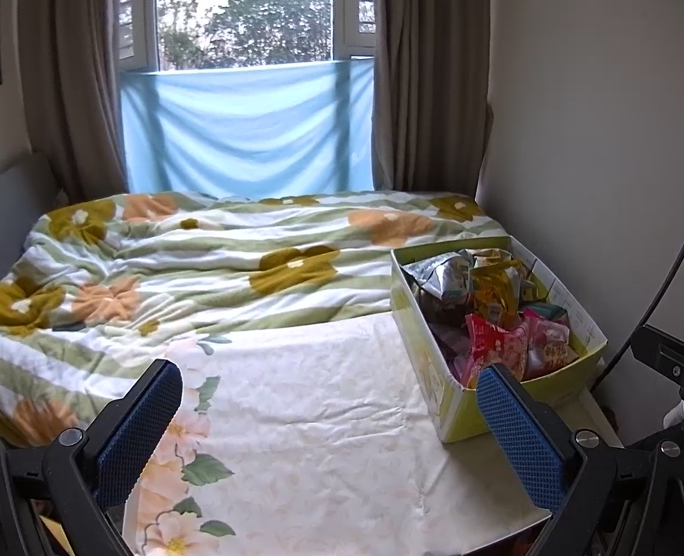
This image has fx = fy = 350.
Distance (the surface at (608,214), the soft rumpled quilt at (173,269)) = 1414 millimeters
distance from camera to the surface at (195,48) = 1270 millimeters
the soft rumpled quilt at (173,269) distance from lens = 1056 millimeters
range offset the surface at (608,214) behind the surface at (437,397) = 432 millimeters
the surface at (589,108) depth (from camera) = 828 millimeters
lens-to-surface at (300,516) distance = 342 millimeters
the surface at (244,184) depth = 1674 millimeters
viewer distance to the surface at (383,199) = 1482 millimeters
